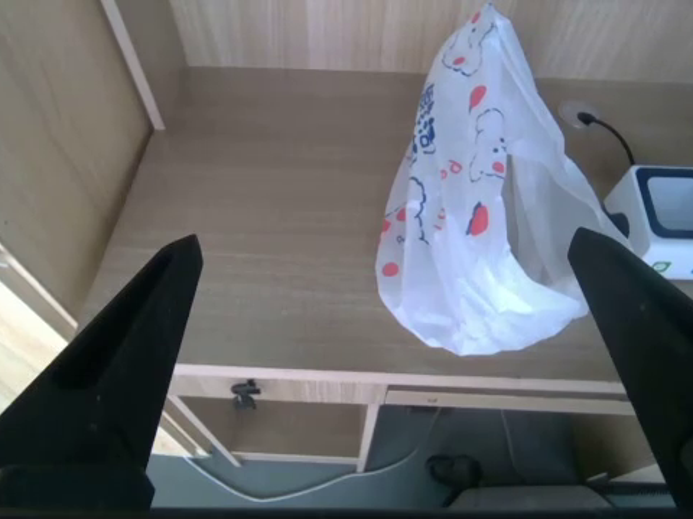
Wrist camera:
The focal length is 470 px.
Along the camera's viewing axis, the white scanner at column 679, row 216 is 51cm out.
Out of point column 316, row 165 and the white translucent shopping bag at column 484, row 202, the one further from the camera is point column 316, row 165.
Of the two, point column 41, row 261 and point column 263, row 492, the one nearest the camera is point column 41, row 261.
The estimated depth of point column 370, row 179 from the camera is 60cm.
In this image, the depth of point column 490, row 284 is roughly 40cm.
